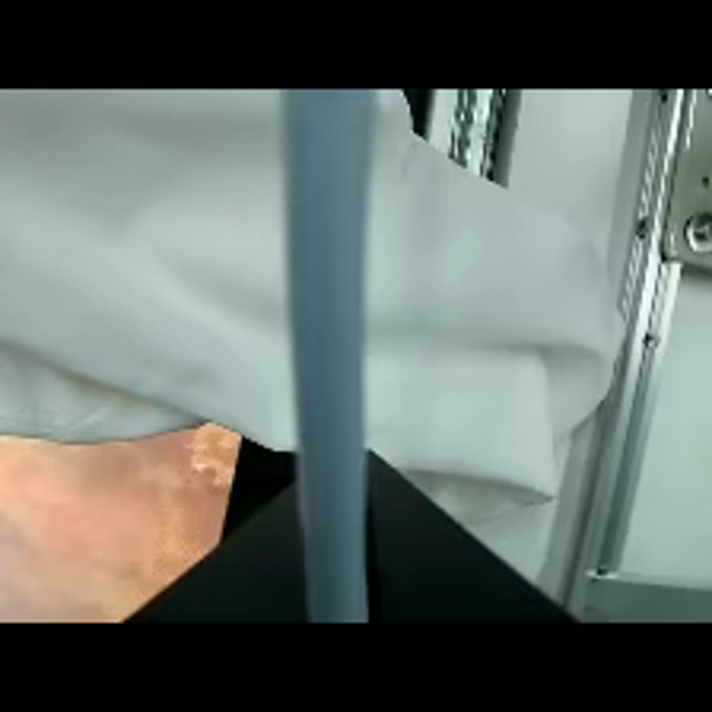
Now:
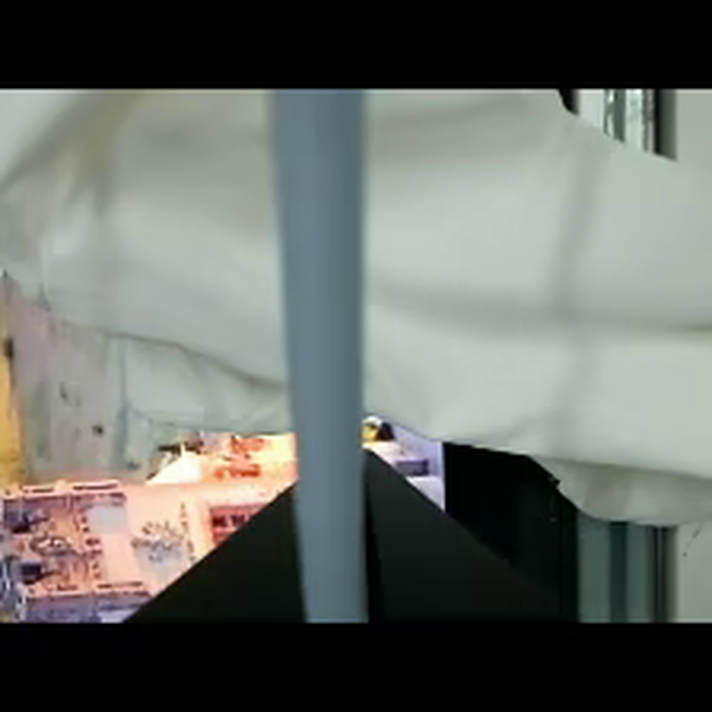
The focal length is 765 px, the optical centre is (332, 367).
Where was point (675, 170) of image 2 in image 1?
[503, 195]
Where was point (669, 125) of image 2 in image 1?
[503, 155]
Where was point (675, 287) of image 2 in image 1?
[487, 300]
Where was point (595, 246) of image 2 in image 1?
[427, 248]
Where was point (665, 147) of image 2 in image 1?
[497, 174]
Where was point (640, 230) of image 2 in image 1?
[466, 242]
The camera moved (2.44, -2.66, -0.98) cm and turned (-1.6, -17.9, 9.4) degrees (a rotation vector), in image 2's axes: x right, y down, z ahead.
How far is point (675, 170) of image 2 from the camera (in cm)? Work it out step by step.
Match in image 1: (503, 195)
Lens distortion: small
Without the rotation = (503, 195) rotated by (1.6, 17.9, -9.4) degrees = (745, 99)
Parallax in y = 99 - 170 = -71 px
Pixels from centre = 99 - 367 = -268 px
Depth = (focal length * move down - pixels from centre * move ahead) / parallax = (765 * (-2.66) - (-268) * (-0.98)) / (-71) = (-2034.9 - 262.64) / (-71) = -2297.54 / (-71) = 32.4 cm
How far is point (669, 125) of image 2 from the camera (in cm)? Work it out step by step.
Match in image 1: (503, 155)
Lens distortion: small
Without the rotation = (503, 155) rotated by (1.6, 17.9, -9.4) degrees = (738, 54)
Parallax in y = 54 - 125 = -71 px
Pixels from centre = 54 - 367 = -313 px
Depth = (focal length * move down - pixels from centre * move ahead) / parallax = (765 * (-2.66) - (-313) * (-0.98)) / (-71) = (-2034.9 - 306.74) / (-71) = -2341.64 / (-71) = 33.0 cm
